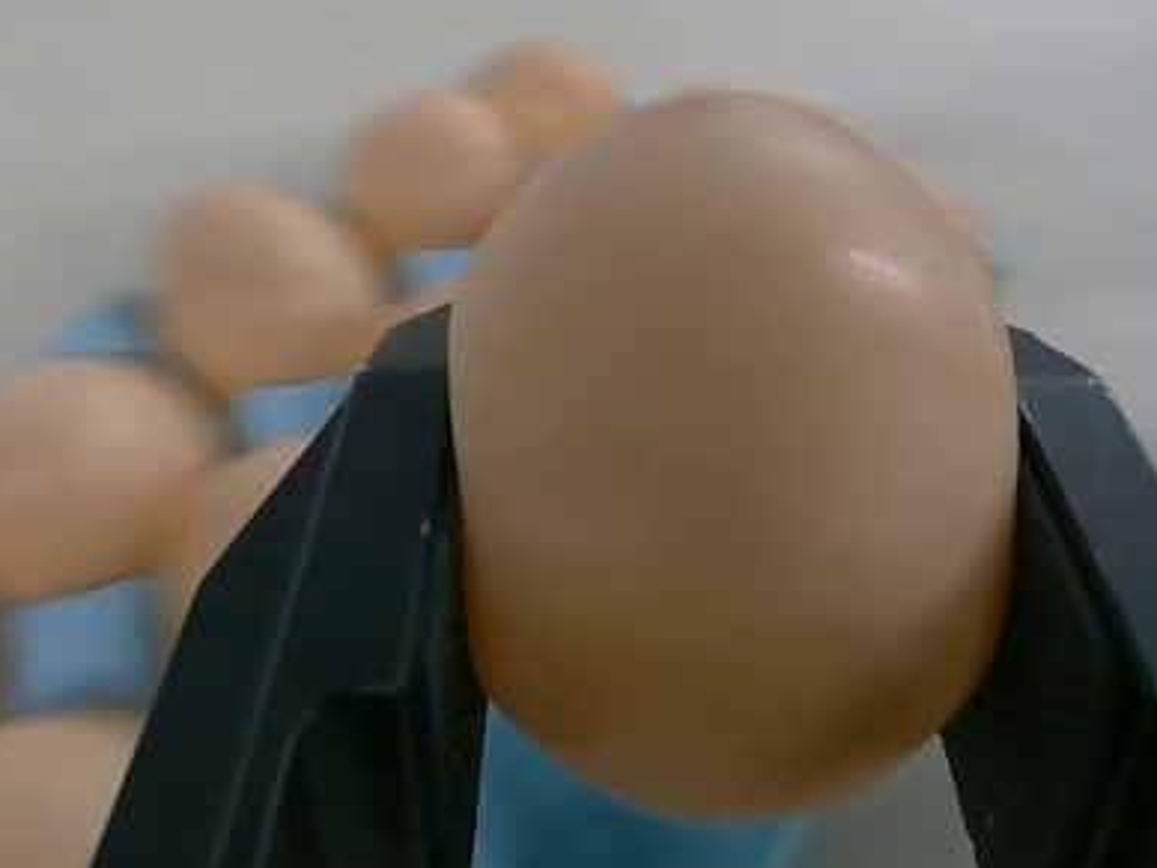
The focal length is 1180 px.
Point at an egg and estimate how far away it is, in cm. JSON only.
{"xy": [735, 377], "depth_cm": 6.7}
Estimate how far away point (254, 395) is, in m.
0.199
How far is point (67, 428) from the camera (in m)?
0.172
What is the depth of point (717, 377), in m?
0.067
